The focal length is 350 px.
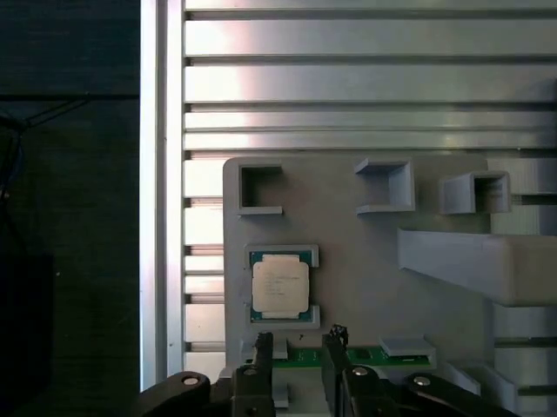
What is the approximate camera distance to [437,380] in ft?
0.364

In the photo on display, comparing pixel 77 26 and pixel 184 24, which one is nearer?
pixel 184 24

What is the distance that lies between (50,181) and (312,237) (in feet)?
3.835

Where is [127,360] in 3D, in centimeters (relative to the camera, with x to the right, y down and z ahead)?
(-48.7, 48.1, 111.1)

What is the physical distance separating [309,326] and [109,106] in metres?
1.139

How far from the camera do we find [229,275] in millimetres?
277

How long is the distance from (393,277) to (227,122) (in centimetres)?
18.7

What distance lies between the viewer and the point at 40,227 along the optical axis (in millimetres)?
1132

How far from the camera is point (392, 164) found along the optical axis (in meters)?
0.245

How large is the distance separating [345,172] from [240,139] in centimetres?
9.1

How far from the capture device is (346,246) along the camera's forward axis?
279mm

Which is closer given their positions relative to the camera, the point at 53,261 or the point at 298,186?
the point at 298,186

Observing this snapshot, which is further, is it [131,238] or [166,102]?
[131,238]

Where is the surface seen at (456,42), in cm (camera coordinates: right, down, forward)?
(15.2, -14.5, 28.9)

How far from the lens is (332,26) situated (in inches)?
11.40

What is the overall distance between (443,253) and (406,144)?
0.115 metres

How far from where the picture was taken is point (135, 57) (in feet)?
3.747

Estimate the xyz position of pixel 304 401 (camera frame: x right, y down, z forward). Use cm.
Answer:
(2.1, 15.2, 27.5)

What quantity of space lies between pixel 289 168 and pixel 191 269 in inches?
4.57

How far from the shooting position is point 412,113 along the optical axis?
0.288 meters

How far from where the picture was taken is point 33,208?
1.135 metres
